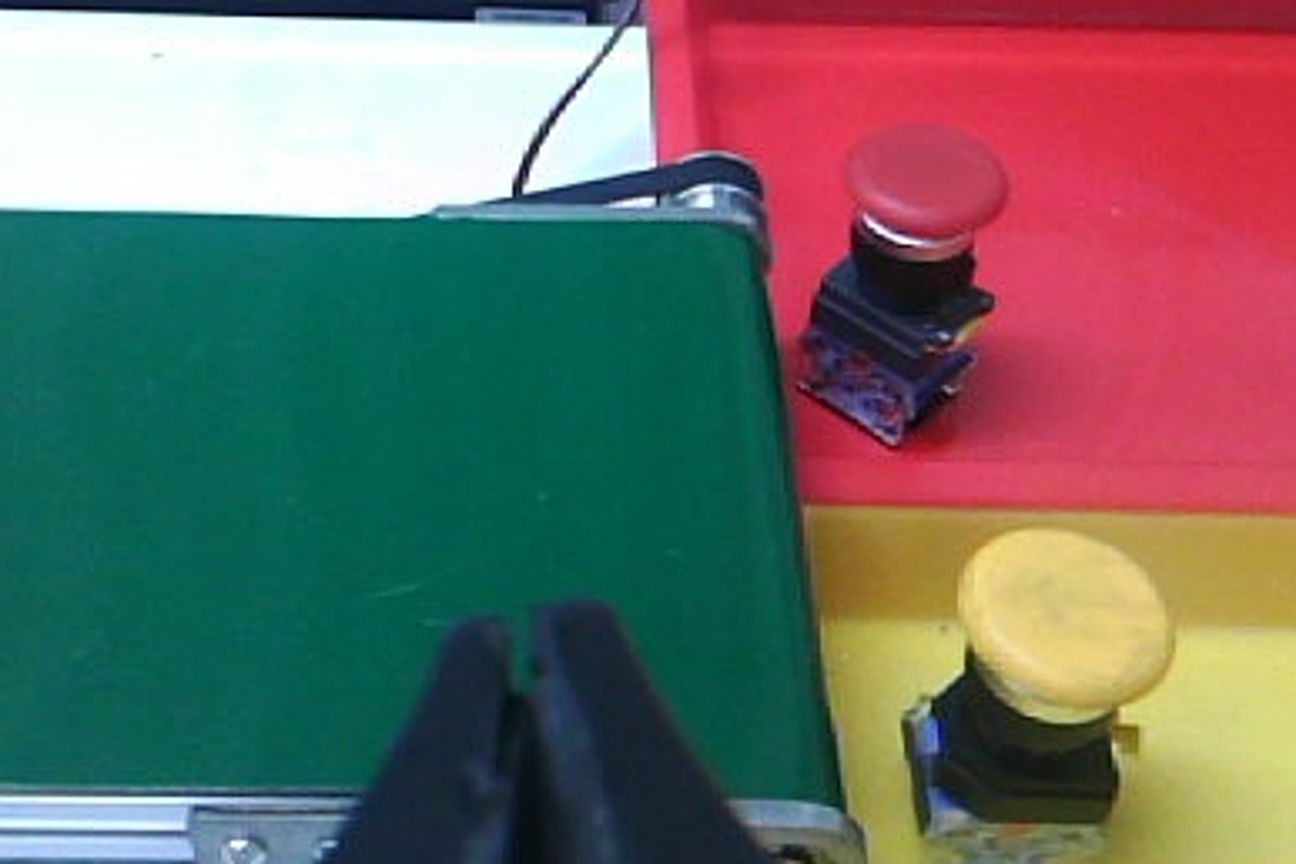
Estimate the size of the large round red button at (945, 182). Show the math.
Physical size ≈ 3.6 cm
Endpoints: (848, 182), (1006, 182)
Apparent size = 1006 − 848 = 158 px
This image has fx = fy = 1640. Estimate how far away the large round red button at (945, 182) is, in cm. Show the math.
Distance = focal length × physical size ÷ apparent size = 1640 × 3.6 ÷ 158 = 37.4 cm
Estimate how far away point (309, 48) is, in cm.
55.8
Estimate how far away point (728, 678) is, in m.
0.294
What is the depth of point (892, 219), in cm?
37.8
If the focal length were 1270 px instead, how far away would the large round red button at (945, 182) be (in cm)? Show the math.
Distance = focal length × physical size ÷ apparent size = 1270 × 3.6 ÷ 158 = 28.9 cm
